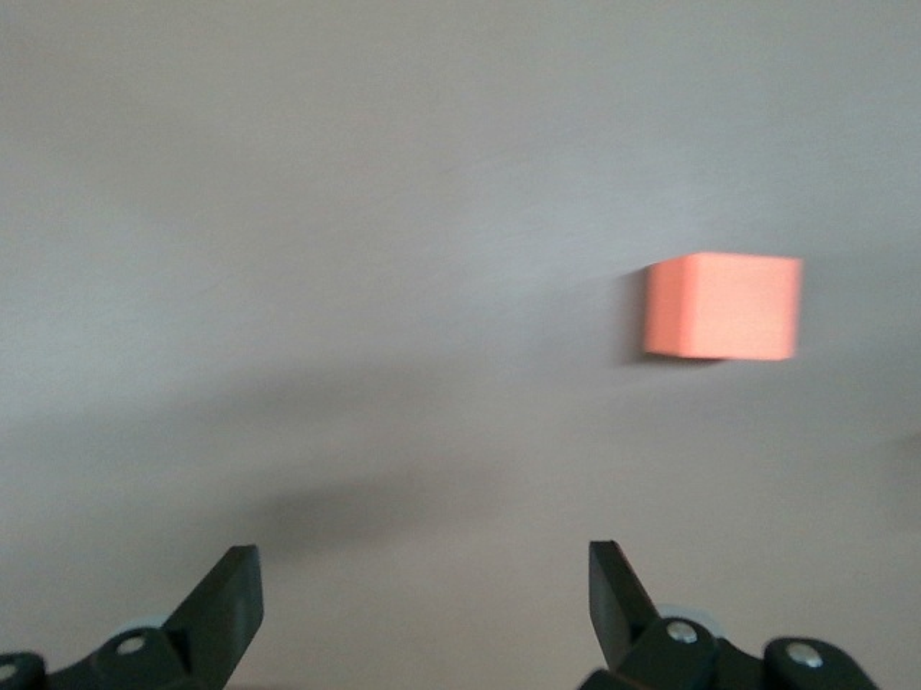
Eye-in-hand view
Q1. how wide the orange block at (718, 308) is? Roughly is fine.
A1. That'd be about 6 cm.

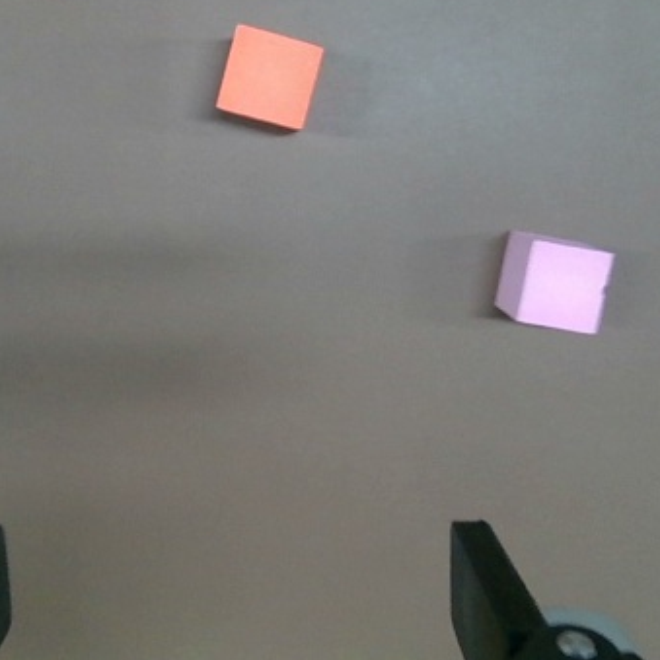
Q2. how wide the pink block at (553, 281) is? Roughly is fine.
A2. That'd be about 8 cm.

